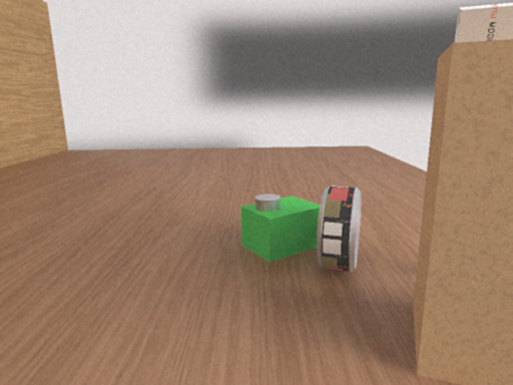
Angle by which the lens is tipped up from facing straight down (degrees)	76
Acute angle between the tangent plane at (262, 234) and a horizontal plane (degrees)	90
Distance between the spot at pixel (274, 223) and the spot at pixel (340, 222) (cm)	8.0
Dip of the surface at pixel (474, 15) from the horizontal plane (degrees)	73
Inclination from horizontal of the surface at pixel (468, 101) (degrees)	90
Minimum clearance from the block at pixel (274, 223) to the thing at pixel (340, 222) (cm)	1.3
